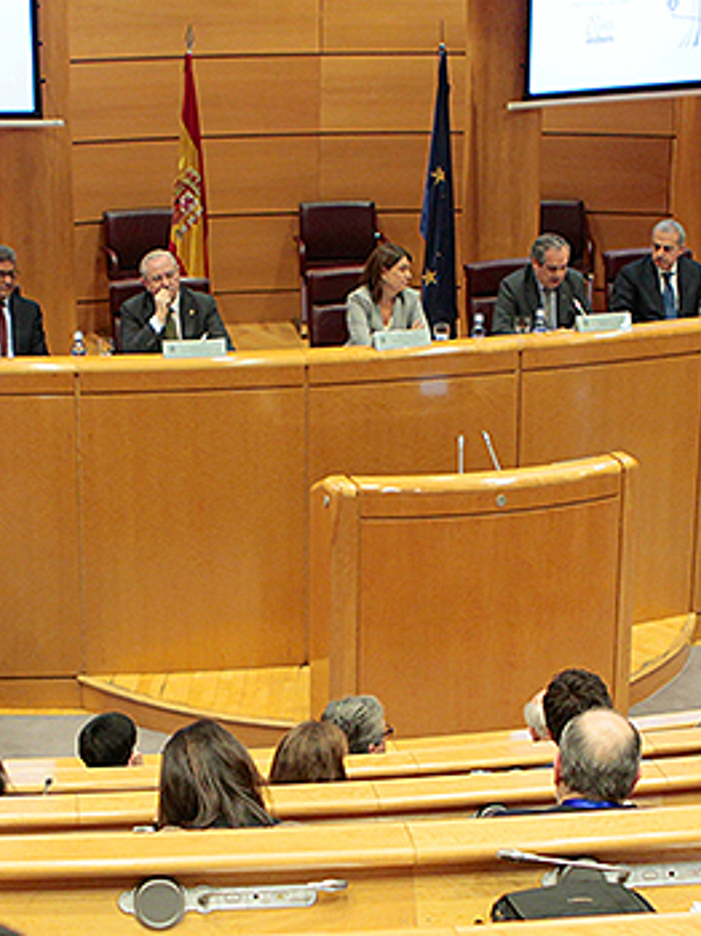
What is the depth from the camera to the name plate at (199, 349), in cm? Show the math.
Opposite edges: (160, 352), (230, 348)
True size across the view ≈ 24.4 cm
Size in the image = sqrt((230 - 160)^2 + (352 - 348)^2) = 70 px
Focal length ≈ 1860 px
Depth = focal length * true size / size in the image = 1860 * 24.4 / 70 = 648.3 cm
